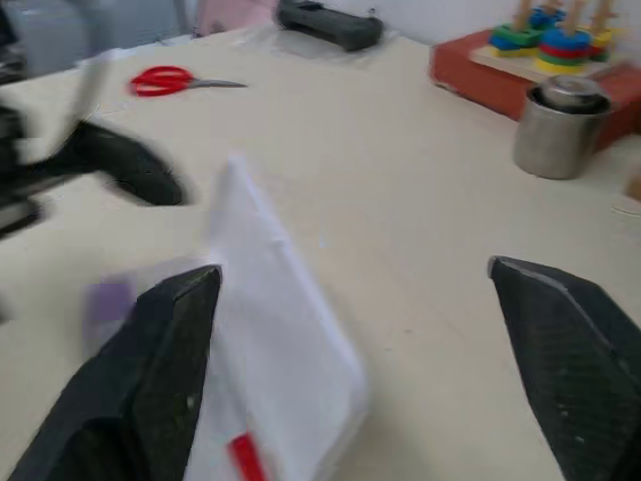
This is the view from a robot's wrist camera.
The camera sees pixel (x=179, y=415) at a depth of 7.3 centimetres.
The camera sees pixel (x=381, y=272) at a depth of 34.3 centimetres.
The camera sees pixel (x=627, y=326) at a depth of 6.8 centimetres.
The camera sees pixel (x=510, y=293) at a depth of 9.5 centimetres.
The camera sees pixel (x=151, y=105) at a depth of 57.6 centimetres.
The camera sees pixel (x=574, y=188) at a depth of 42.6 centimetres.
